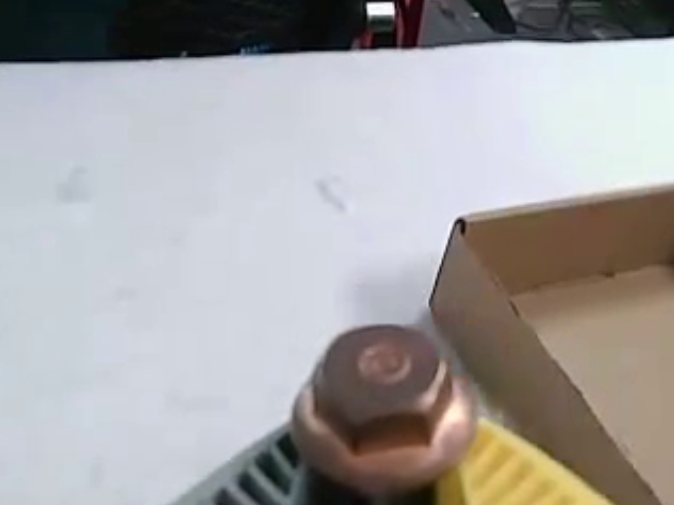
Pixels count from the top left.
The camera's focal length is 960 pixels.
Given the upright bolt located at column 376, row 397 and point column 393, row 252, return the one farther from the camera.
Point column 393, row 252
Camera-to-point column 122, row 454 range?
About 327 millimetres
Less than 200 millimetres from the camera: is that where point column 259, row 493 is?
Yes
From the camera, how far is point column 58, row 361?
About 352 millimetres
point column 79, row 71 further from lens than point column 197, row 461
Yes
